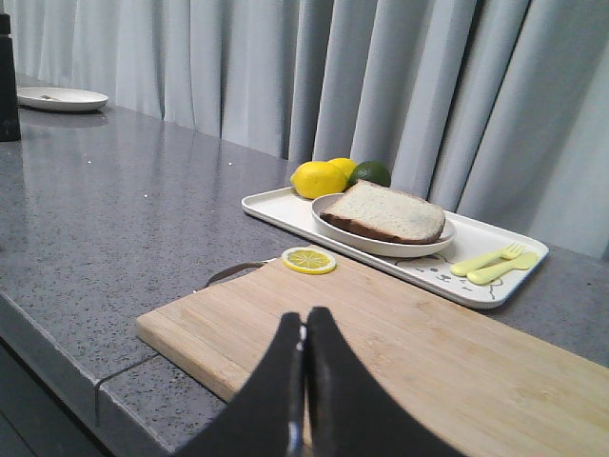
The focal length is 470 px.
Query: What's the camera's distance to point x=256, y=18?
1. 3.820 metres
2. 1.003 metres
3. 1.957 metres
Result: 2
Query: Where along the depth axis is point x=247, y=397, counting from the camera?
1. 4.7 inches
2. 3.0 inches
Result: 2
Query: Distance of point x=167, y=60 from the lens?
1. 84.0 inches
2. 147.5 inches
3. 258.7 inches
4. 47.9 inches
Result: 4
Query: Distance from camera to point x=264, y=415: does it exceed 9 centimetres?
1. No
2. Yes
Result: 1
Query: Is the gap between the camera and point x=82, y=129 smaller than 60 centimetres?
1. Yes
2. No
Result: 2
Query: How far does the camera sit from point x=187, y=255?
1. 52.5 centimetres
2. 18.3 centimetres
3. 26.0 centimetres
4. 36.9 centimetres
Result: 1
